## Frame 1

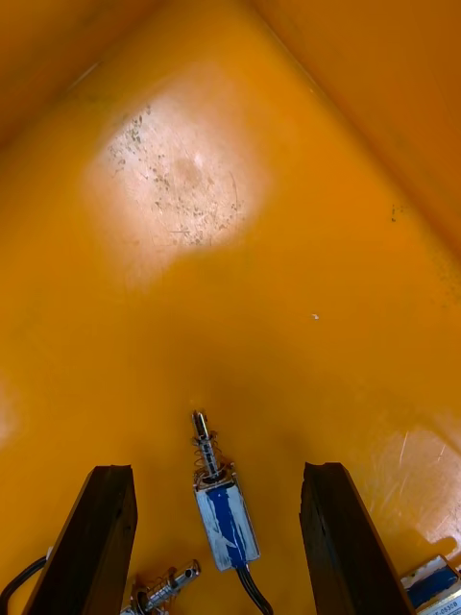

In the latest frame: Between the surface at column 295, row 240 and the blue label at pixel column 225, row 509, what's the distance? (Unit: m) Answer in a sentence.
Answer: In the real scene, the surface at column 295, row 240 and the blue label at pixel column 225, row 509 are separated by 0.095 metres, point to point.
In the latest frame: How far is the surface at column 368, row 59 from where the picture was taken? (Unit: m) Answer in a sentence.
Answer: The surface at column 368, row 59 appears at a camera distance of 0.107 metres.
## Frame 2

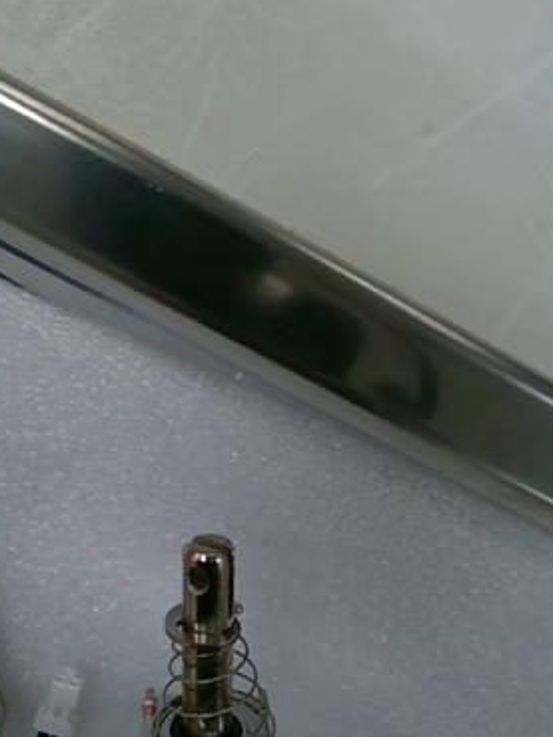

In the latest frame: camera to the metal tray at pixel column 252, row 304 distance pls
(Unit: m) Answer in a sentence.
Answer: From the lens, the metal tray at pixel column 252, row 304 is about 0.080 metres away.
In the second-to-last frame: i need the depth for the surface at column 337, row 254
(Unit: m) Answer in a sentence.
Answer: The depth of the surface at column 337, row 254 is 0.137 metres.
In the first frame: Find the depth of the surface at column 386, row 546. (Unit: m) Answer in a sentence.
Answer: The z-distance from the camera to the surface at column 386, row 546 is 0.143 metres.
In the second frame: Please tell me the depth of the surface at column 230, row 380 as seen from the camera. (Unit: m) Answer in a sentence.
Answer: Along the camera's viewing axis, the surface at column 230, row 380 is 0.109 metres out.
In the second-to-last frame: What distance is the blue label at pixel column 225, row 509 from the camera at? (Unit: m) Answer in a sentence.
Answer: The estimated depth of the blue label at pixel column 225, row 509 from the camera is 0.125 metres.
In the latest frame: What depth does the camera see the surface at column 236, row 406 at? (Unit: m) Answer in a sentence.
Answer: The distance between the lens and the surface at column 236, row 406 is 0.110 metres.
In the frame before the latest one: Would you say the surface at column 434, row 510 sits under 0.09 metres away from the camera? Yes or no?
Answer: No
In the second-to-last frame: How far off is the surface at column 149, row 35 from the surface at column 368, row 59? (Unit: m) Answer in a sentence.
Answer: The surface at column 368, row 59 and the surface at column 149, row 35 are 0.075 metres apart.
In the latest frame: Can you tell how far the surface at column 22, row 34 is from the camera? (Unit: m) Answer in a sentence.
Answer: From where the picture was taken, the surface at column 22, row 34 is about 0.097 metres away.
